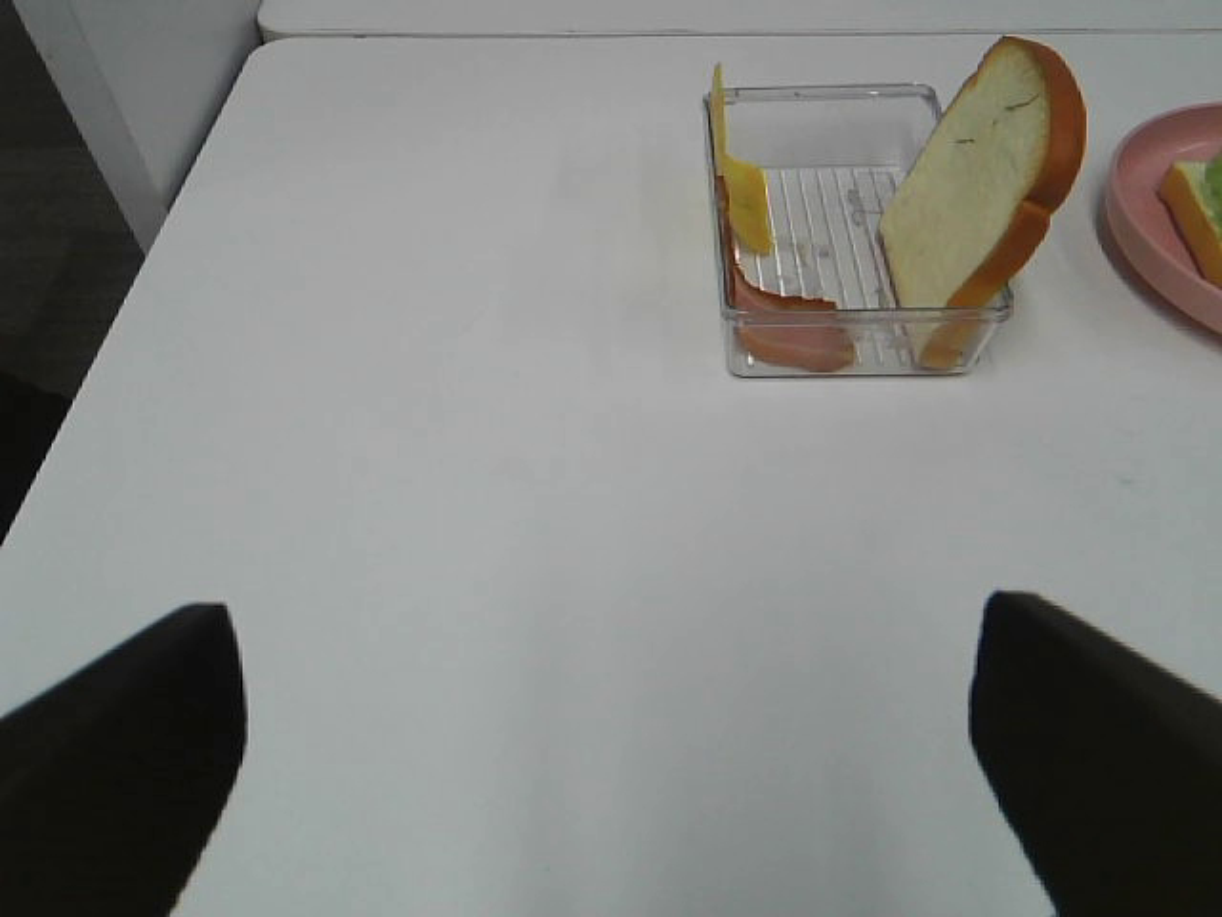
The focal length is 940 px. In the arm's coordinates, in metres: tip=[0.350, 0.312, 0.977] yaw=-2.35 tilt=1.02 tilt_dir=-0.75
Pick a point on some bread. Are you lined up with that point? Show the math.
Bread: at (984, 191)
Spot straight below the gripper: below the picture
Error right in the picture: about 0.168 m
Error up in the picture: about 0.295 m
Picture right, in the arm's axes = (cos(yaw), sin(yaw)) = (cos(-2.35), sin(-2.35)) = (-0.703, -0.711)
Picture up, in the arm's axes = (-sin(yaw), cos(yaw)) = (0.711, -0.703)
Move = error right * picture right + error up * picture up = 0.168 * (-0.703, -0.711) + 0.295 * (0.711, -0.703) = (0.092, -0.327) m
New position = tip + move = (0.350, 0.312) + (0.092, -0.327) = (0.442, -0.015) m
Distance to move = sqrt(0.092^2 + (-0.327)^2) = 0.340 m
Lined up (within 0.02 m)? 0.340 >= 0.02, so no
